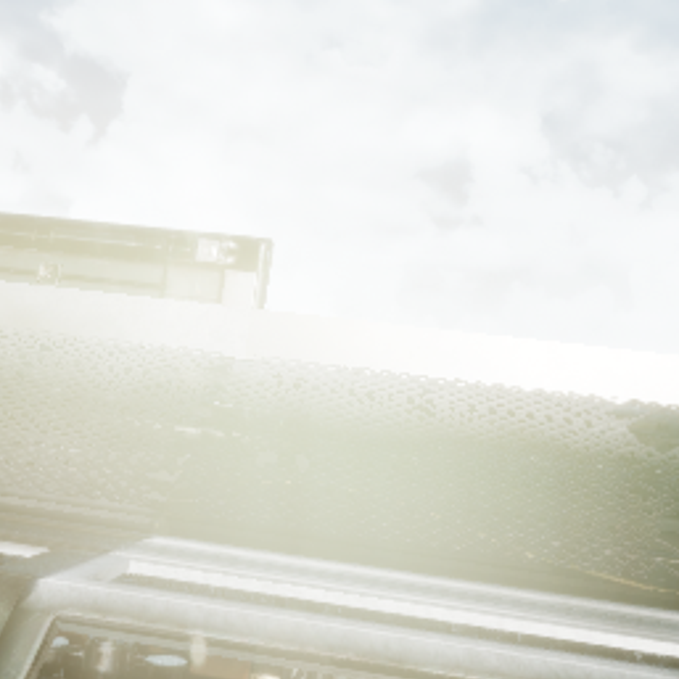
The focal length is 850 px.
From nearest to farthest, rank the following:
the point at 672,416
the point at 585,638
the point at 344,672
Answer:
the point at 344,672 < the point at 585,638 < the point at 672,416

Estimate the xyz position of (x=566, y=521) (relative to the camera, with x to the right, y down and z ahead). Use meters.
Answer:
(0.73, 0.59, 2.81)

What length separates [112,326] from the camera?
3.83 meters

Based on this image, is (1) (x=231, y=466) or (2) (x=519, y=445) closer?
(1) (x=231, y=466)

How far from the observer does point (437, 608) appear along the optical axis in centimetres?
206

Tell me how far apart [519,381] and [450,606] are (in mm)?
1714

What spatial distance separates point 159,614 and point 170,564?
44 centimetres

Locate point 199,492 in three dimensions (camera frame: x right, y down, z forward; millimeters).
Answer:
(-469, 505, 2783)

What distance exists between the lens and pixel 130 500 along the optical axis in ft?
8.96

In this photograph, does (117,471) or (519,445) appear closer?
(117,471)

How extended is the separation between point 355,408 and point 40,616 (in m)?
1.72

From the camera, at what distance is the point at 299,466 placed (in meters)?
2.93

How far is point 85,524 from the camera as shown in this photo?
8.74 ft

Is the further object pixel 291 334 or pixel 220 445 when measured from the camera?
pixel 291 334

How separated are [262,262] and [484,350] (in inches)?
125

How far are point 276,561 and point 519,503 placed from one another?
0.90 metres

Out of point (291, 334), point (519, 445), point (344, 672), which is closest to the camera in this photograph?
point (344, 672)

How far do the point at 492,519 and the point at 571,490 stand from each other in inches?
16.7

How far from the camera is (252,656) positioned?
1.66m

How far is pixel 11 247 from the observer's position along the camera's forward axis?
21.9ft

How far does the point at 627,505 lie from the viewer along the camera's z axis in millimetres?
2855

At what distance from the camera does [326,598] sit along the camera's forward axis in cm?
208

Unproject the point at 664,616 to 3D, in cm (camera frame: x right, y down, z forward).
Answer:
(88, 76, 238)
